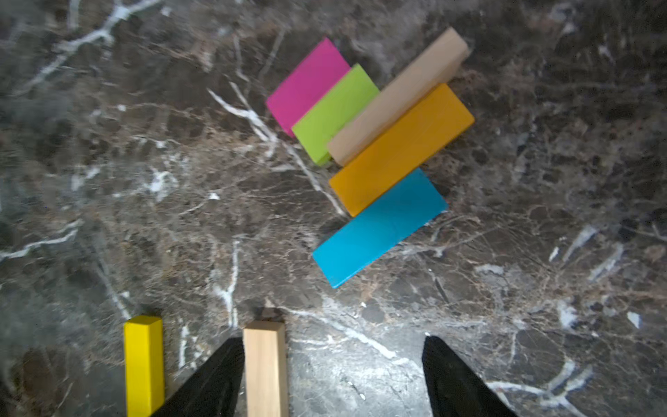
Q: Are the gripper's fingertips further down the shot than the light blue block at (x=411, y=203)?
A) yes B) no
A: A
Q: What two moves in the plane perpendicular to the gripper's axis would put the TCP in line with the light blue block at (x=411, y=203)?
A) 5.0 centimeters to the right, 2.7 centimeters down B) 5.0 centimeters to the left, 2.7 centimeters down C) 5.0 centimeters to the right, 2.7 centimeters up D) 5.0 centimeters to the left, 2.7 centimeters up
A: C
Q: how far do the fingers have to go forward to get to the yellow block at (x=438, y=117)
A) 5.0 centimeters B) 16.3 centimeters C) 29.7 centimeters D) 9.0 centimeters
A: D
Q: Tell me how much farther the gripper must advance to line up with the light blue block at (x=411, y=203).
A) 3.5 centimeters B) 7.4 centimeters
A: B
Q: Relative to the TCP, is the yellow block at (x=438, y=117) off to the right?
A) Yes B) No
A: A
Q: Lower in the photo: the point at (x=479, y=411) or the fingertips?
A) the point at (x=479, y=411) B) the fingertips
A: A
